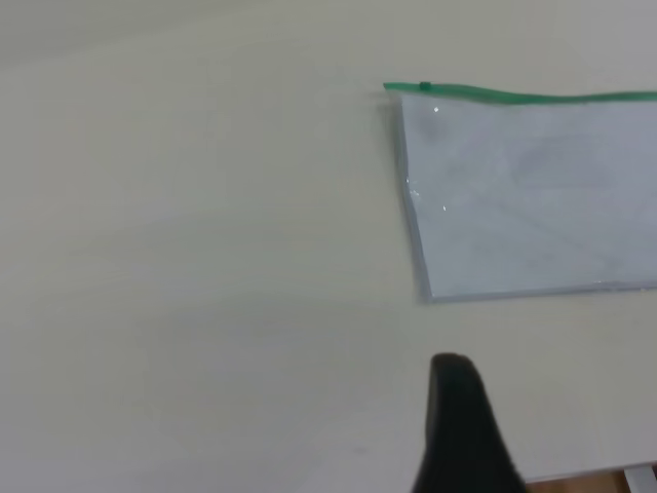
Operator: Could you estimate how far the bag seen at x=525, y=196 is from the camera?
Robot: 580 millimetres
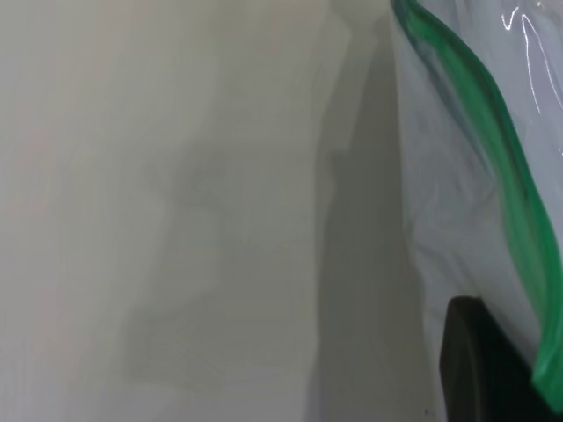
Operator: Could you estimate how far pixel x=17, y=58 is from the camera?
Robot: 281 millimetres
